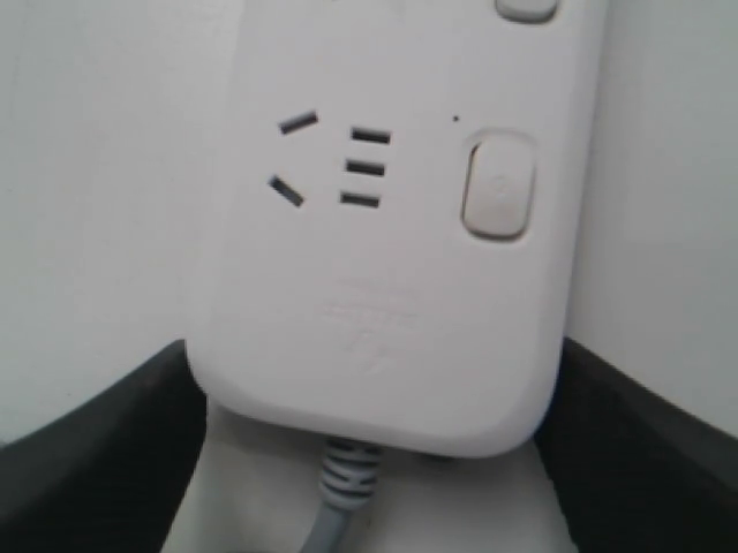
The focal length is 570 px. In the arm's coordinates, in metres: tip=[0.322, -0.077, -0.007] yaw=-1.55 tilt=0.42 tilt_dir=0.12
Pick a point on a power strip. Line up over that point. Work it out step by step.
Power strip: pixel (381, 289)
Spot straight below the gripper: (375, 402)
Offset right in the picture ≈ 0.001 m
Offset up in the picture ≈ 0.024 m
Picture right, in the arm's axes = (cos(yaw), sin(yaw)) = (cos(-1.55), sin(-1.55)) = (0.021, -1.000)
Picture up, in the arm's axes = (-sin(yaw), cos(yaw)) = (1.000, 0.021)
Move = offset right × picture right + offset up × picture up = 0.001 × (0.021, -1.000) + 0.024 × (1.000, 0.021) = (0.024, 0.000) m
Target = tip + move = (0.322, -0.077) + (0.024, 0.000) = (0.346, -0.077) m
Length of the move = √(0.024² + 0.000²) = 0.024 m
Lined up already (within 0.02 m)? 0.024 ≥ 0.02, so no
